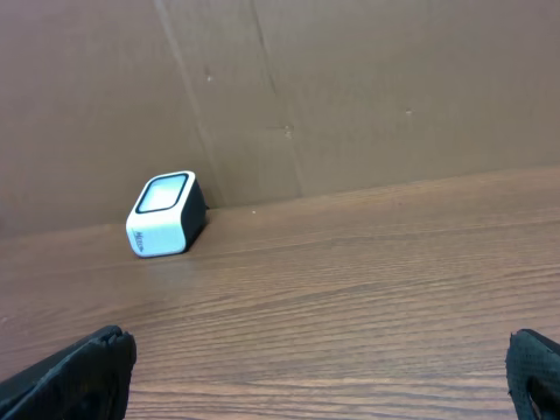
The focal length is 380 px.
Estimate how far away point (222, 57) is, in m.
0.576
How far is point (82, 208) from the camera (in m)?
0.749
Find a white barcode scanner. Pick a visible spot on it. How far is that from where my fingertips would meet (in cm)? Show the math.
Where the fingertips would meet: at (327, 347), depth: about 9.5 cm
White barcode scanner: at (166, 221), depth: about 54.3 cm
Forward = object depth - fingertip depth = 54.3 - 9.5 = 44.8 cm
Right of the fingertips: about -23.2 cm
Down from the fingertips: about -1.7 cm
Distance = sqrt(forward^2 + right^2 + down^2) = sqrt(44.8^2 + (-23.2)^2 + (-1.7)^2) = 50.5 cm
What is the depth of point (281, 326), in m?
0.377
